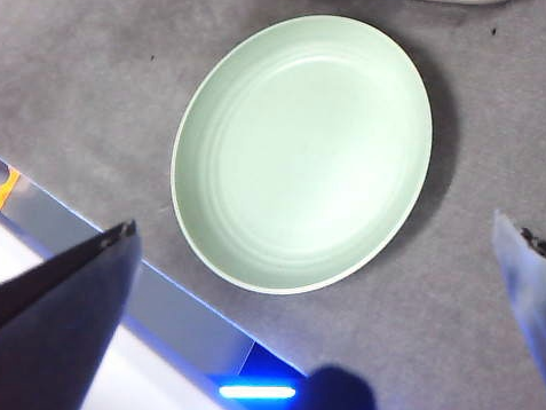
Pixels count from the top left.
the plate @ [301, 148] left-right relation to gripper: left
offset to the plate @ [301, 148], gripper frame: 0.6 inches to the left / 2.8 inches down / 8.9 inches forward
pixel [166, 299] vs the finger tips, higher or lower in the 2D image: lower
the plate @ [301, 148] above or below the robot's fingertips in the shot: above
